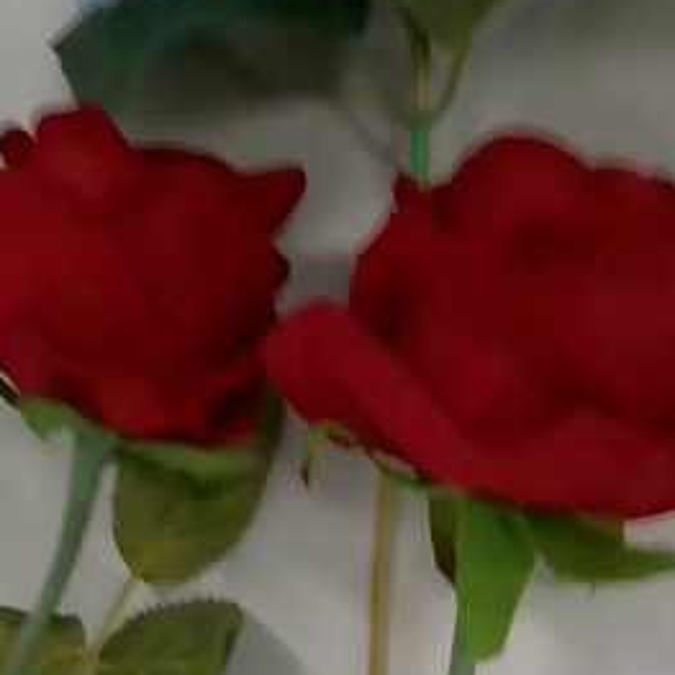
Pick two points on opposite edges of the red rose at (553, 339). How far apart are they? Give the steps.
Physical span ≈ 5.9 cm
Edges: (479, 494), (635, 170)
Span in pixels = √((635 − 479)² + (494 − 170)²) = 360 px
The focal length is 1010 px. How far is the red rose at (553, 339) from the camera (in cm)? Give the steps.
Distance = focal length × physical span ÷ span in pixels = 1010 × 5.9 ÷ 360 = 16.6 cm
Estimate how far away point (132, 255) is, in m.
0.20
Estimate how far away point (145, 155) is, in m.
0.21
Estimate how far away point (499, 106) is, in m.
0.23
